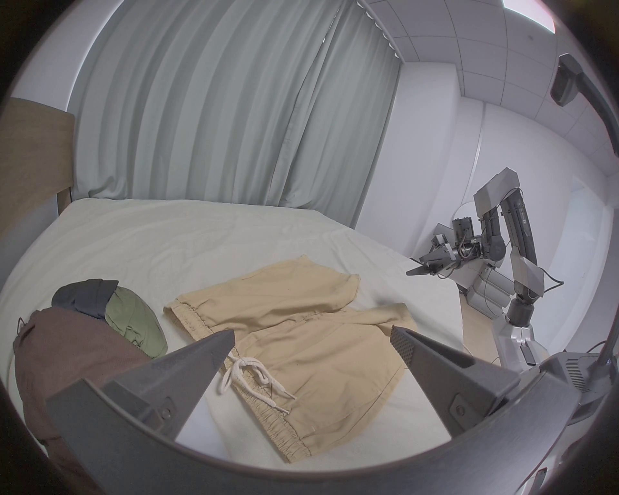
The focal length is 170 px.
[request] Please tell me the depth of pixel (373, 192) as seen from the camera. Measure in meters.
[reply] Approx. 2.103 meters.
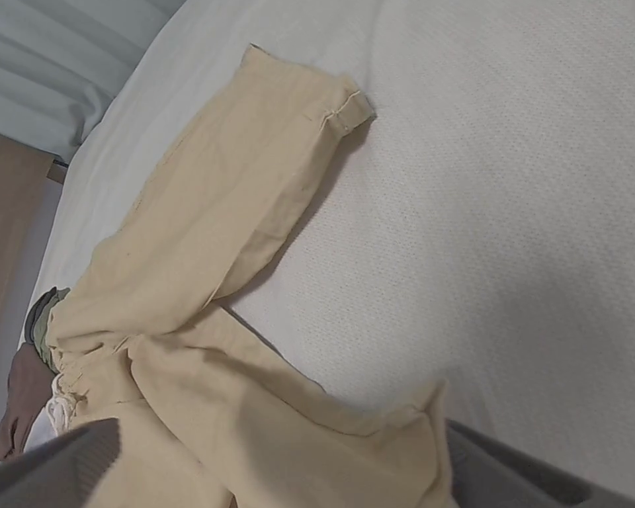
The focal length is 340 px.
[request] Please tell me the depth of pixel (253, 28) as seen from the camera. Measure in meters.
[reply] Approx. 0.358 meters.
